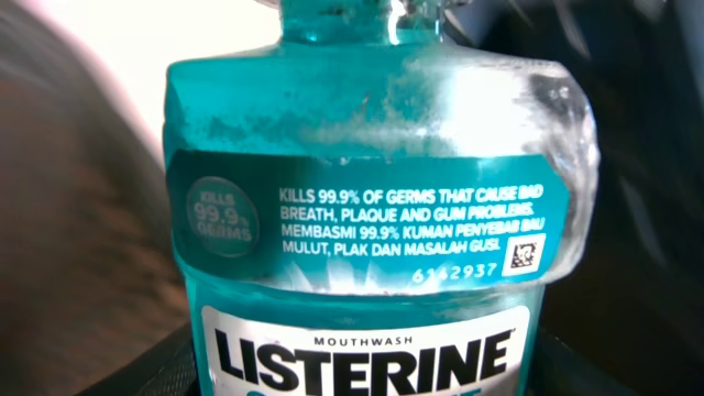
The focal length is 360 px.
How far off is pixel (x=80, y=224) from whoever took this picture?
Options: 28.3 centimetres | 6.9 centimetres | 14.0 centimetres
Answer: 28.3 centimetres
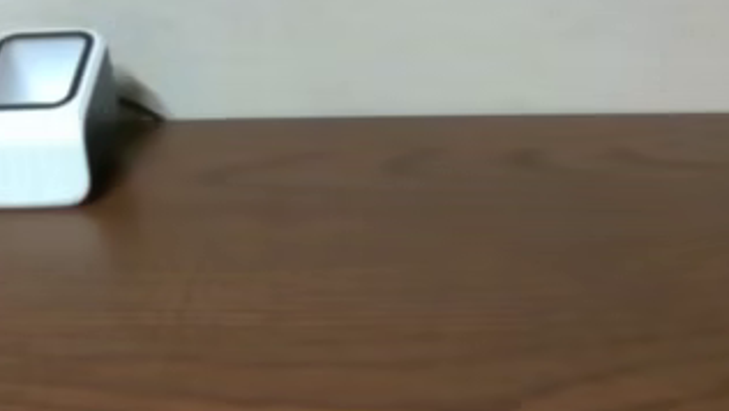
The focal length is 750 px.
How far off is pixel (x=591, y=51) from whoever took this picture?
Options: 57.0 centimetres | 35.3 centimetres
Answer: 57.0 centimetres
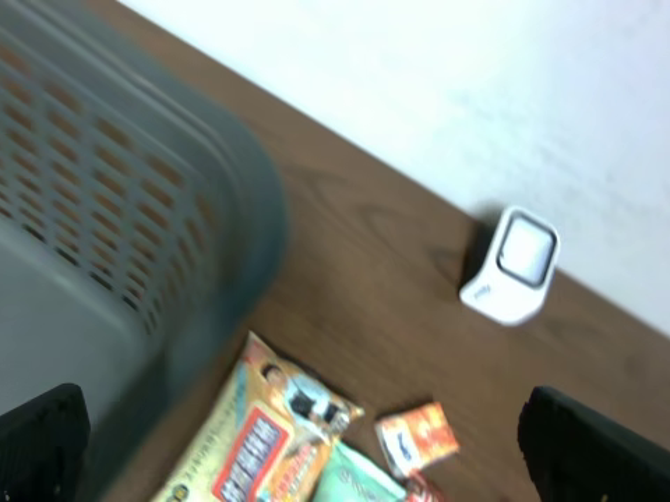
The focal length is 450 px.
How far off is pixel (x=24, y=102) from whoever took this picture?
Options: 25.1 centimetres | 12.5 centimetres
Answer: 25.1 centimetres
